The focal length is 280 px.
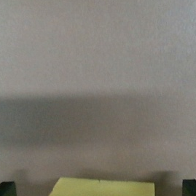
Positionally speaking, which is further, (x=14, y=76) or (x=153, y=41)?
(x=14, y=76)

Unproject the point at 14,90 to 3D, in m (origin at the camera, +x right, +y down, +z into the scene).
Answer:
(-0.052, -0.005, 0.179)

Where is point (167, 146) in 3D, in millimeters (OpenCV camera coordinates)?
(41, 28, 164)

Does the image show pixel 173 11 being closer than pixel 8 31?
Yes

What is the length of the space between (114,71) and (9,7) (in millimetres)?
75

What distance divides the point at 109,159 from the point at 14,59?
8.4 centimetres

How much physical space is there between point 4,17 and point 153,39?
9.2cm

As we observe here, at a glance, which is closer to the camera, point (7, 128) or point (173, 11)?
point (173, 11)

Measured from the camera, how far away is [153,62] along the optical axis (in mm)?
159

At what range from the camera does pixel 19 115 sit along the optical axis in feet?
0.592

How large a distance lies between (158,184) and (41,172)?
7.3 centimetres

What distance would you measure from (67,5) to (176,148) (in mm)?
105

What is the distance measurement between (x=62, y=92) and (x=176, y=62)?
70mm

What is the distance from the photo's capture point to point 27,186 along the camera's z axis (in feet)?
0.608

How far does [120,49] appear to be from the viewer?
0.531 feet

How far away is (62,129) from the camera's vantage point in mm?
176

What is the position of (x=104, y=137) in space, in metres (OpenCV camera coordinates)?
(0.004, 0.023, 0.171)

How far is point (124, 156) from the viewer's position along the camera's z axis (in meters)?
0.169

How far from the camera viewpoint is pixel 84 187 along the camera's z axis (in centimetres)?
16.4

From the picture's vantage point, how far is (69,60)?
0.555 ft

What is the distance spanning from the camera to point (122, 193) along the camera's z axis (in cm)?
15.7
